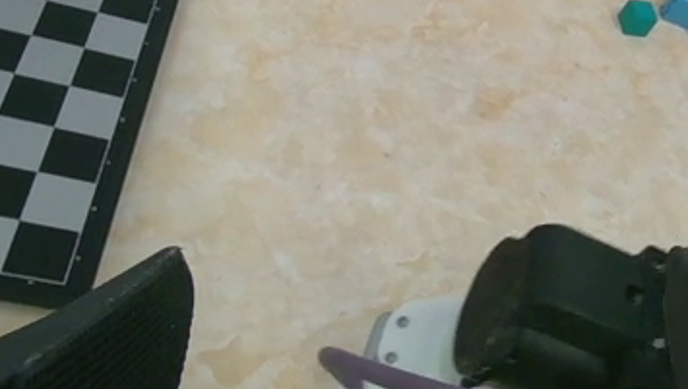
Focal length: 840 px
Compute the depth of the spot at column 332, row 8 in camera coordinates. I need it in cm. That's 70.9 centimeters.
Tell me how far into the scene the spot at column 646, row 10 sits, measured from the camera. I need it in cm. The spot at column 646, row 10 sits about 77.3 centimeters away.
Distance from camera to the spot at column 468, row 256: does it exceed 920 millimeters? no
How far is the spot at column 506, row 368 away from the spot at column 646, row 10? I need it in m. About 0.579 meters apart.
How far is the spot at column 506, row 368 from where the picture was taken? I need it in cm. Looks like 30.0 centimeters.
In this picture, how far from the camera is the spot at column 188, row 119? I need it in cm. Close to 61.3 centimeters.
